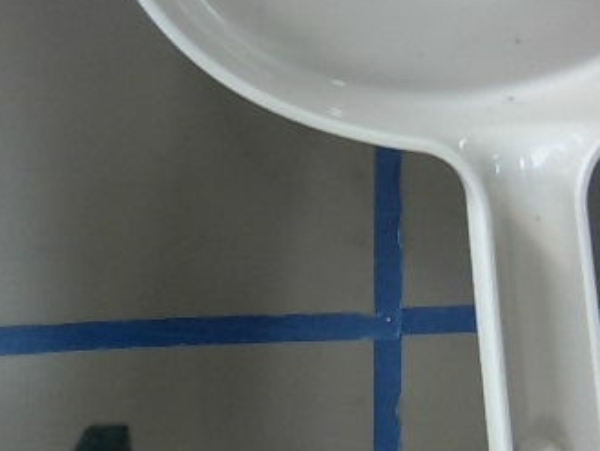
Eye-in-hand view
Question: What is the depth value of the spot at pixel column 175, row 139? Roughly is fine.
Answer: approx. 273mm

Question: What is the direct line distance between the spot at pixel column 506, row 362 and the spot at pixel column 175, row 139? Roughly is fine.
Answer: approx. 127mm

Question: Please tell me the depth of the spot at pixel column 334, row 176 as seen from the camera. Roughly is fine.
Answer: approx. 278mm

